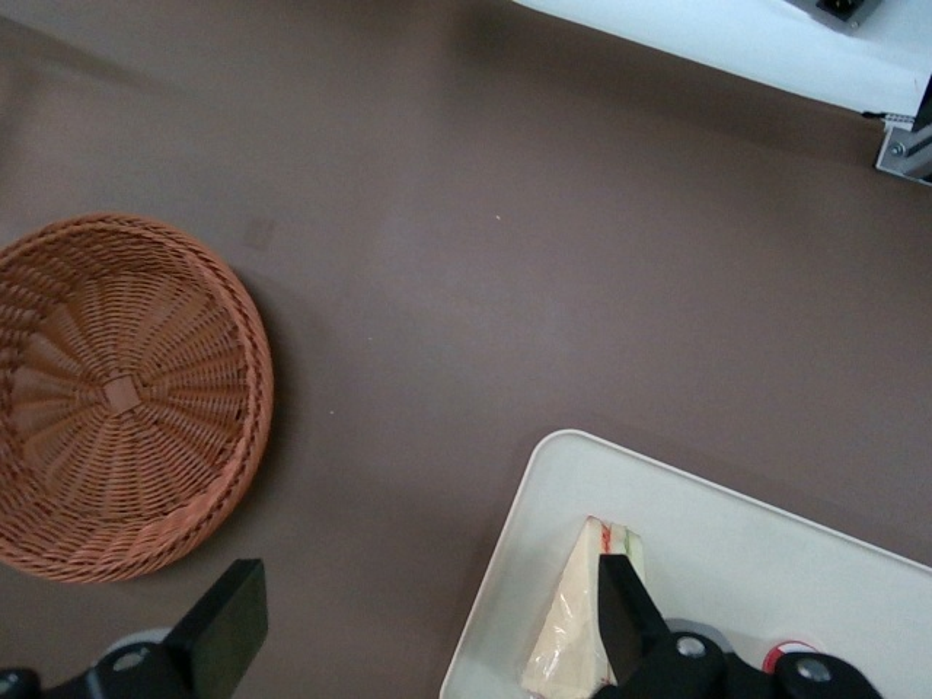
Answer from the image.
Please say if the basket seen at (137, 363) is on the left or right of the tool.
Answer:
left
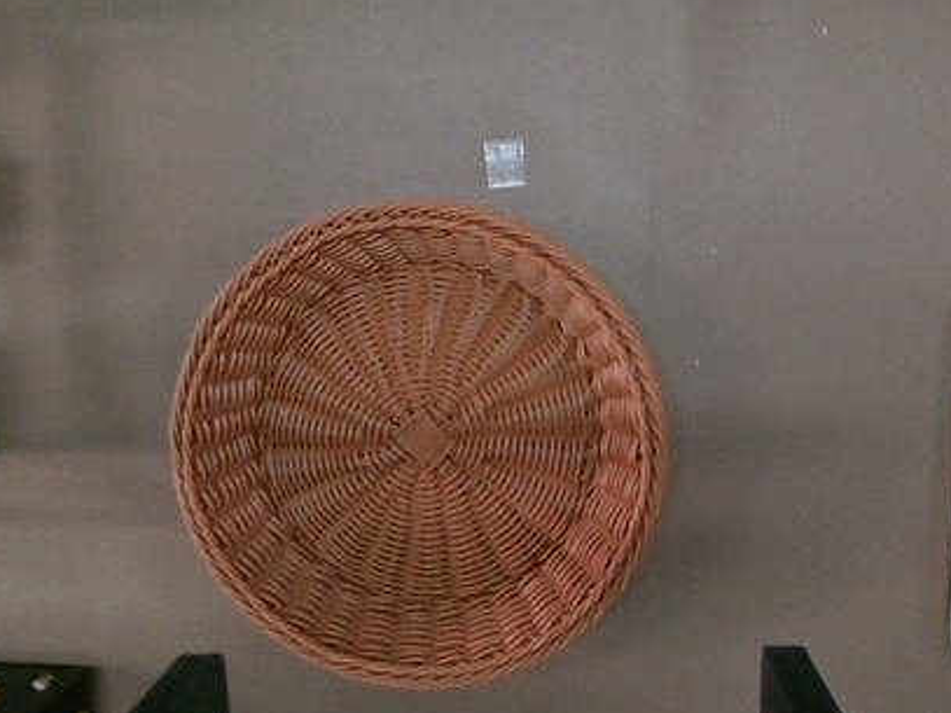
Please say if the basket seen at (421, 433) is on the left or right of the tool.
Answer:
left
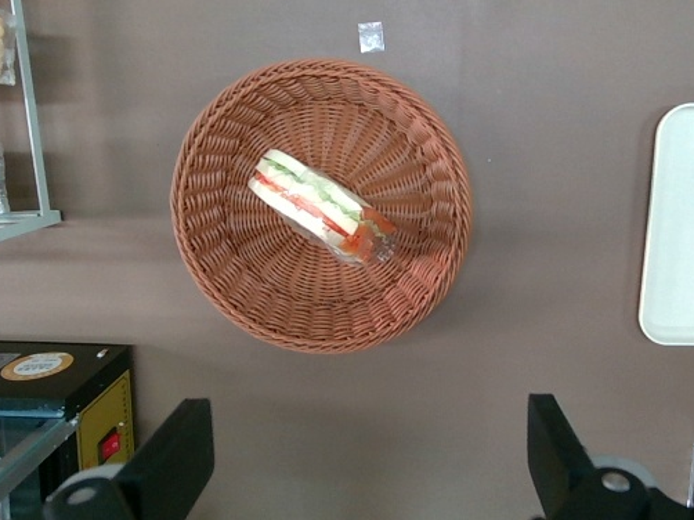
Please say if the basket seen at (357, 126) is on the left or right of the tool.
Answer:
left
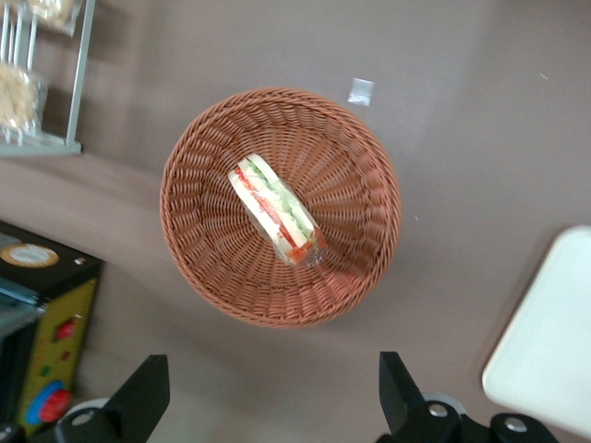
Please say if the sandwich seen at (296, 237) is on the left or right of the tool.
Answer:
right
